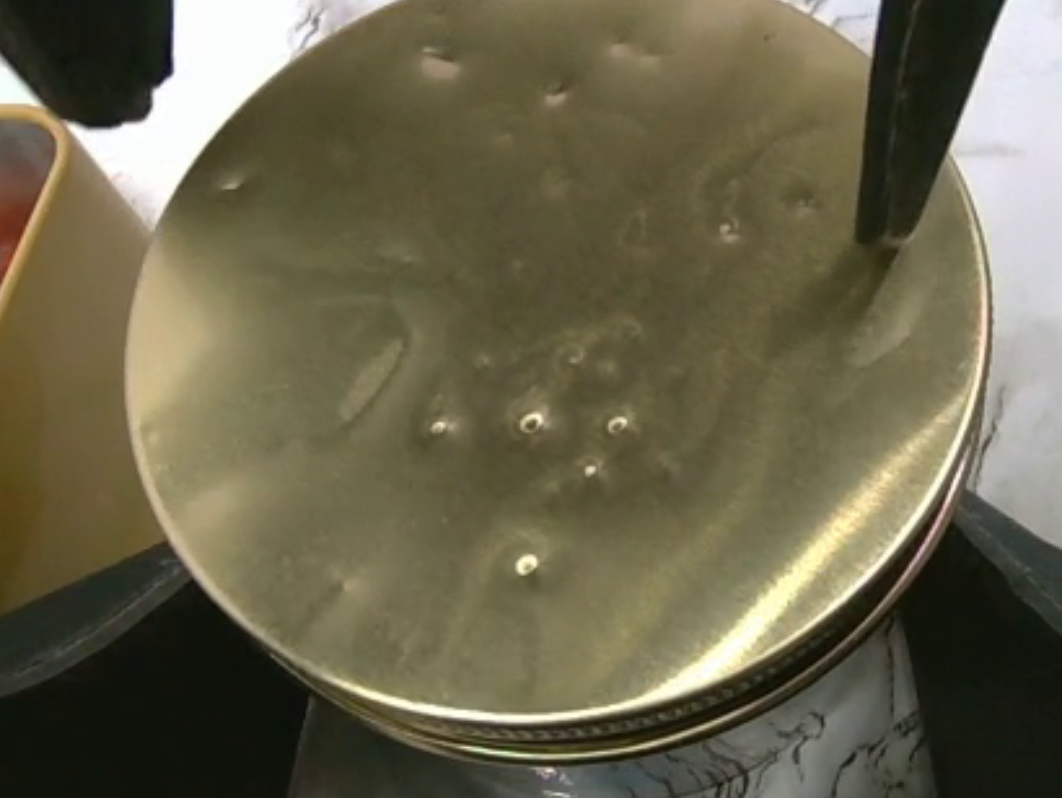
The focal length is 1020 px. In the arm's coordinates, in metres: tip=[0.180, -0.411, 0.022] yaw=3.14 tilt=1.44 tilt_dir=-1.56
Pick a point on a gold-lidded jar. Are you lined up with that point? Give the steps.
Gold-lidded jar: pixel (542, 418)
Going straight down, the gripper lands at: (624, 487)
Error right in the picture ≈ 0.001 m
Error up in the picture ≈ -0.021 m (as if seen from straight overhead; perspective puts the point's pixel above the landing spot)
Picture right, in the arm's axes = (cos(yaw), sin(yaw)) = (cos(3.14), sin(3.14)) = (-1.000, 0.002)
Picture up, in the arm's axes = (-sin(yaw), cos(yaw)) = (-0.002, -1.000)
Move = error right · picture right + error up · picture up = 0.001 · (-1.000, 0.002) + (-0.021) · (-0.002, -1.000) = (-0.001, 0.021) m
Target = tip + move = (0.180, -0.411) + (-0.001, 0.021) = (0.179, -0.390) m
Length of the move = √((-0.001)² + 0.021²) = 0.021 m
Lined up (within 0.02 m)? 0.021 ≥ 0.02, so no
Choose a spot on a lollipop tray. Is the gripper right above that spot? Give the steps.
Lollipop tray: pixel (1, 496)
Going straight down, the gripper lands at: (624, 487)
Error right in the picture ≈ -0.071 m
Error up in the picture ≈ -0.013 m
Picture right, in the arm's axes = (cos(yaw), sin(yaw)) = (cos(3.14), sin(3.14)) = (-1.000, 0.002)
Picture up, in the arm's axes = (-sin(yaw), cos(yaw)) = (-0.002, -1.000)
Move = error right · picture right + error up · picture up = -0.071 · (-1.000, 0.002) + (-0.013) · (-0.002, -1.000) = (0.071, 0.013) m
Target = tip + move = (0.180, -0.411) + (0.071, 0.013) = (0.251, -0.398) m
Length of the move = √(0.071² + 0.013²) = 0.072 m
Lined up (within 0.02 m)? 0.072 ≥ 0.02, so no
